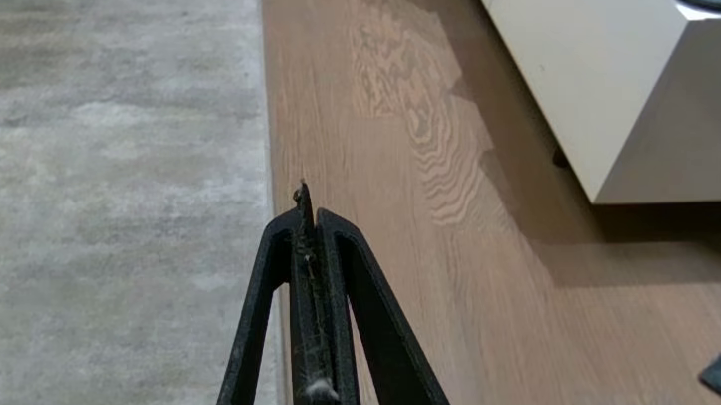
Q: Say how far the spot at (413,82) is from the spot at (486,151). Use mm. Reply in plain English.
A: A string stretched from the spot at (413,82) to the spot at (486,151) would measure 244 mm.
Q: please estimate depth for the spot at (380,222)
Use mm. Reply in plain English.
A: Looking through the camera, the spot at (380,222) is about 1095 mm away.
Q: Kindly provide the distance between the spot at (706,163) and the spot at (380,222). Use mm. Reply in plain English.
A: The Euclidean distance from the spot at (706,163) to the spot at (380,222) measures 466 mm.
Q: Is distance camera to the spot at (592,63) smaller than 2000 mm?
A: Yes.
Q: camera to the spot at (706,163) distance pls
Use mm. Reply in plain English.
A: In camera coordinates, the spot at (706,163) has a depth of 996 mm.
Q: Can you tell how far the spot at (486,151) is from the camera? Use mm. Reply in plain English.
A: Along the camera's viewing axis, the spot at (486,151) is 1267 mm out.
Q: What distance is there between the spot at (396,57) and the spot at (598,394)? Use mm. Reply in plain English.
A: The spot at (396,57) and the spot at (598,394) sit about 842 mm from each other.
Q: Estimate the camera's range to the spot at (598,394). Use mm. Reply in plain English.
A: From the viewpoint of this photo, the spot at (598,394) is 905 mm away.
